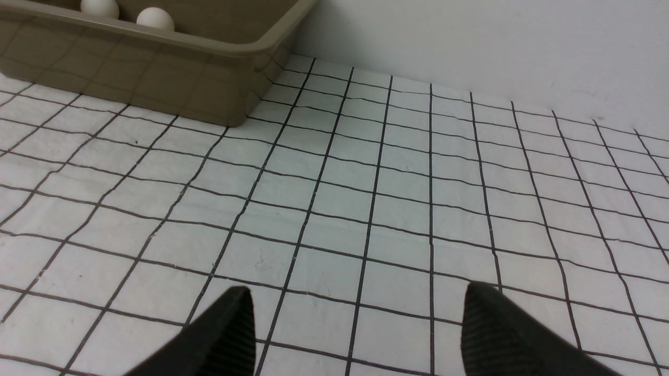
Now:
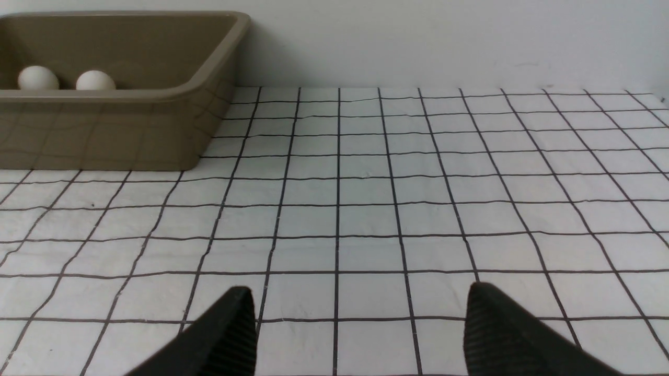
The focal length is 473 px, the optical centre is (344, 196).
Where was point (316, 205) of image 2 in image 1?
[353, 188]
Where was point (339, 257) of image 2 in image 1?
[369, 244]
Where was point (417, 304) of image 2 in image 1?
[438, 306]
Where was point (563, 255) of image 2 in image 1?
[588, 288]
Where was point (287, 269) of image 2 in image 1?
[317, 245]
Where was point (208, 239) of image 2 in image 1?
[244, 199]
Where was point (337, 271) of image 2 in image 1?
[365, 258]
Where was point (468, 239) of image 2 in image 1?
[497, 253]
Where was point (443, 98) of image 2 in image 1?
[493, 108]
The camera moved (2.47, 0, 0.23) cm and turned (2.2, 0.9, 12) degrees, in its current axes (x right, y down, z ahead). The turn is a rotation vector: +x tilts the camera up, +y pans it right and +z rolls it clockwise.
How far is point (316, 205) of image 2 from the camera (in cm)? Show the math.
Match in image 1: (353, 188)
Lens distortion: small
With the camera's turn undone = (353, 188) rotated by (-2.2, -0.9, -12) degrees = (346, 205)
Shift in x = 346 - 316 = 30 px
Pixels from centre = 346 - 344 = 2 px
Depth = (focal length × move right - pixels from centre × move ahead) / shift = (473 × 2.47 - 2 × 0.23) / 30 = (1168.31 - 0.46) / 30 = 1167.85 / 30 = 38.9 cm
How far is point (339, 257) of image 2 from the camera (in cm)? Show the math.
Match in image 1: (369, 244)
Lens distortion: small
With the camera's turn undone = (369, 244) rotated by (-2.2, -0.9, -12) degrees = (373, 257)
Shift in x = 373 - 339 = 34 px
Pixels from centre = 373 - 344 = 29 px
Depth = (focal length × move right - pixels from centre × move ahead) / shift = (473 × 2.47 - 29 × 0.23) / 34 = (1168.31 - 6.67) / 34 = 1161.64 / 34 = 34.2 cm
